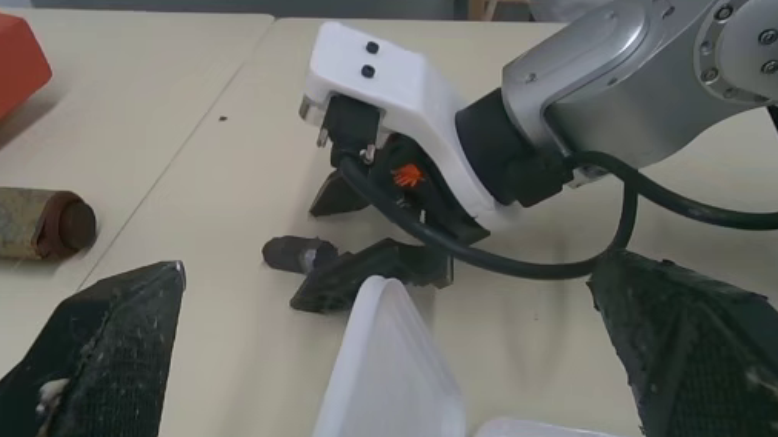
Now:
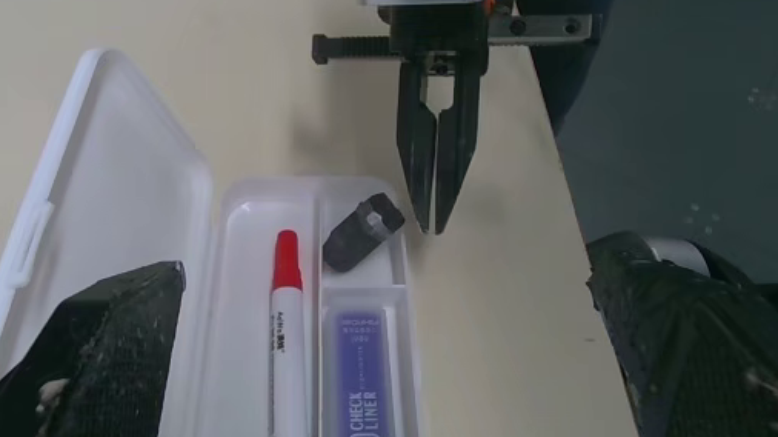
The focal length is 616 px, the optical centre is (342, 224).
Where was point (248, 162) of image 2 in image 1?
[495, 386]
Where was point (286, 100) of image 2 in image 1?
[537, 308]
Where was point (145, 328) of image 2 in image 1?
on the gripper
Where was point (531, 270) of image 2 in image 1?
out of view
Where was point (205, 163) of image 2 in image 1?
[458, 398]
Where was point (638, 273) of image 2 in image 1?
on the gripper
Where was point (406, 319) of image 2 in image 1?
out of view
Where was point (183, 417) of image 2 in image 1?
out of view
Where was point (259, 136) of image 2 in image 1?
[506, 351]
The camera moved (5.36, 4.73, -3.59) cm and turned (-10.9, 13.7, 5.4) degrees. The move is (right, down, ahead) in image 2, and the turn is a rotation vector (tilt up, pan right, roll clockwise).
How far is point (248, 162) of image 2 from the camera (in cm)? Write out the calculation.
In image 1: (495, 386)
Lens distortion: small
Without the rotation = (495, 386) rotated by (10.9, -13.7, -5.4) degrees = (351, 255)
Disparity in x = 351 - 248 = 103 px
Pixels from centre = 351 - 342 = 9 px
Depth = (focal length · move right - pixels from centre · move ahead) / disparity = (616 · 5.36 - 9 · (-3.59)) / 103 = (3301.76 - (-32.31)) / 103 = 3334.07 / 103 = 32.4 cm
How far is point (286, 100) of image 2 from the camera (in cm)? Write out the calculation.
In image 1: (537, 308)
Lens distortion: small
Without the rotation = (537, 308) rotated by (10.9, -13.7, -5.4) degrees = (384, 178)
Disparity in x = 384 - 286 = 98 px
Pixels from centre = 384 - 342 = 42 px
Depth = (focal length · move right - pixels from centre · move ahead) / disparity = (616 · 5.36 - 42 · (-3.59)) / 98 = (3301.76 - (-150.78)) / 98 = 3452.54 / 98 = 35.2 cm
